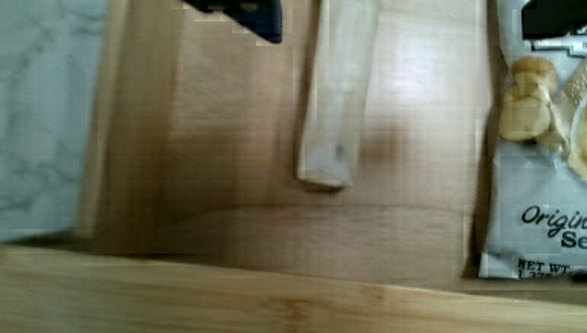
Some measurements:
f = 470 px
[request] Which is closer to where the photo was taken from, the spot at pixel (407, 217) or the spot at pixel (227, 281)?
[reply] spot at pixel (227, 281)
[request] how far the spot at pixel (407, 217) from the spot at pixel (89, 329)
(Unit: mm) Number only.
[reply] 174
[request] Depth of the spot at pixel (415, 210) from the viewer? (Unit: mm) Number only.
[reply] 273
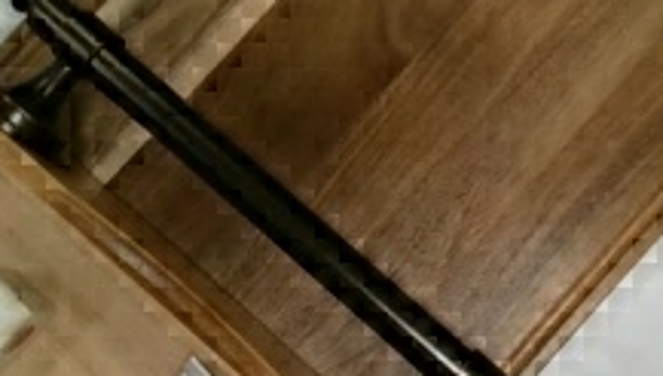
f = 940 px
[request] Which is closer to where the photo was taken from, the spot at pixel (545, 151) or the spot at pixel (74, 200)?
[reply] spot at pixel (74, 200)
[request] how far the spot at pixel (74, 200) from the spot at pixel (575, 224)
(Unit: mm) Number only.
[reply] 235
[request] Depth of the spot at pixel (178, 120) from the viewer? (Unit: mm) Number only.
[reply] 413
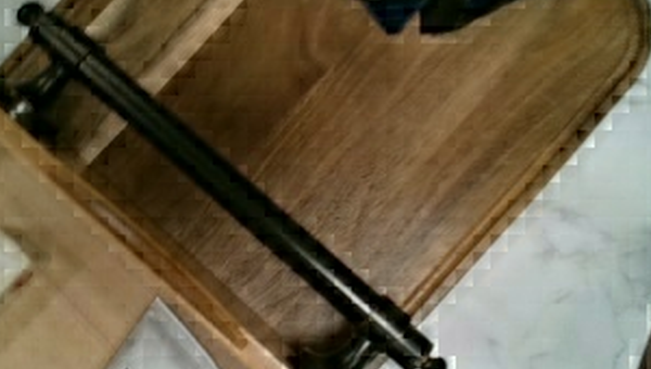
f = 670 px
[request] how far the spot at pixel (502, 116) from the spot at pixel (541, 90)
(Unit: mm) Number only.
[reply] 30
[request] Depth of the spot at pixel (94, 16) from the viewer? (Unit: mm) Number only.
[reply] 431
